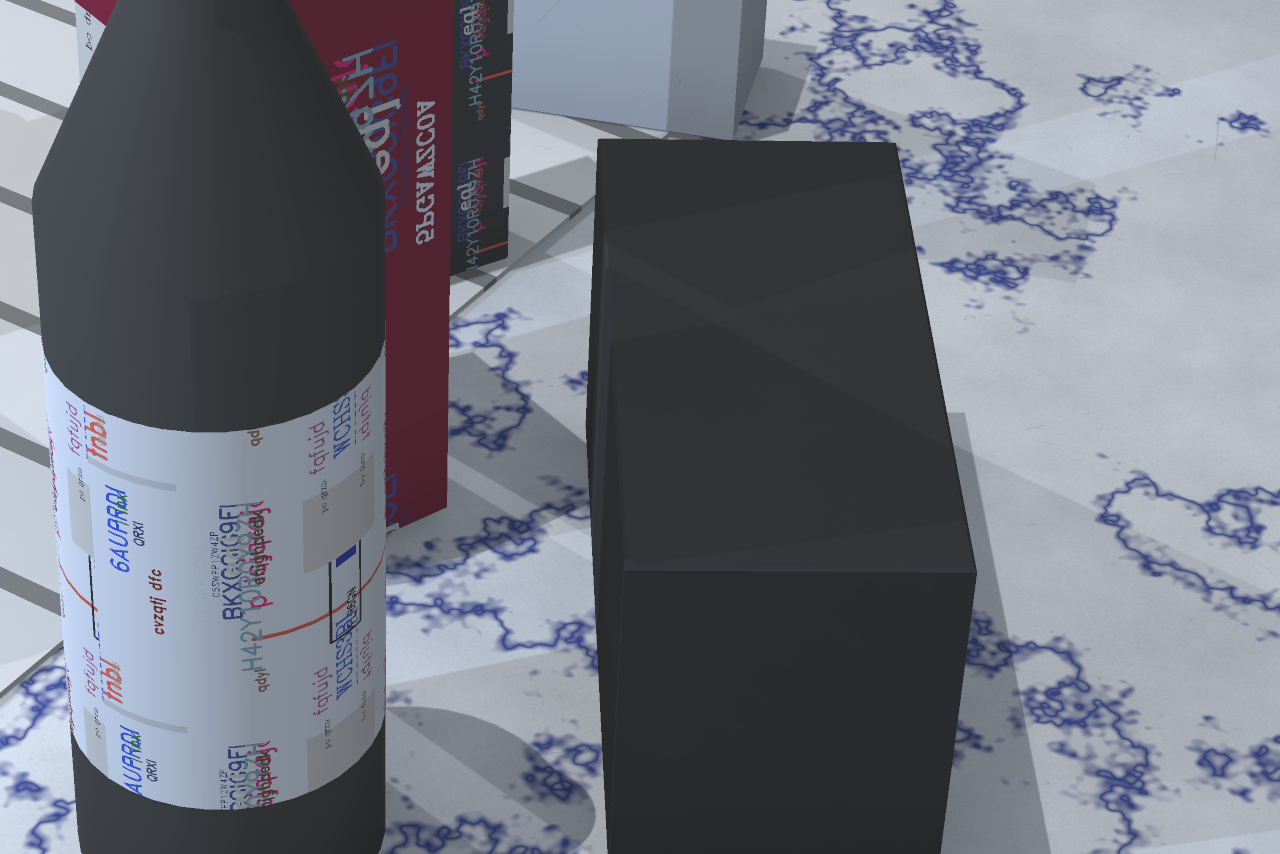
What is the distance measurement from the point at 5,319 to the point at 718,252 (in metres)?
0.244

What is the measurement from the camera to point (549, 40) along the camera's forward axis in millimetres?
1119

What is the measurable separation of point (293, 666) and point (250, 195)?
12.4 centimetres

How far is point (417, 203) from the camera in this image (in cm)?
90.0

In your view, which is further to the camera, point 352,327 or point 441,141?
point 441,141

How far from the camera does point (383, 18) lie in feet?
2.821

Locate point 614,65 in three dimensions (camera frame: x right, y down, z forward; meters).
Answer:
(-0.008, -0.116, 1.119)

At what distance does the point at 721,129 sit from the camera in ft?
3.690

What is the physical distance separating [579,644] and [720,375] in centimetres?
10.4

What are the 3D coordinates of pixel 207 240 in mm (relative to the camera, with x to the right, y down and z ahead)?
(-89, -39, 724)

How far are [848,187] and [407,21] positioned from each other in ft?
0.445

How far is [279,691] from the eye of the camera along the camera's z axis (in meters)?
0.797

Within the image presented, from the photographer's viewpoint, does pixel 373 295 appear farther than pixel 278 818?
No

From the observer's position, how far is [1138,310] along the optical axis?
1.064m

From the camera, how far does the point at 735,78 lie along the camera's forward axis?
1113 mm

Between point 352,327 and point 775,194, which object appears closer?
point 352,327

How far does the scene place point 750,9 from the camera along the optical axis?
1118mm

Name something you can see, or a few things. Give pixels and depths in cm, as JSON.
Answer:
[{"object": "box", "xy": [770, 504], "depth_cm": 82.1}]
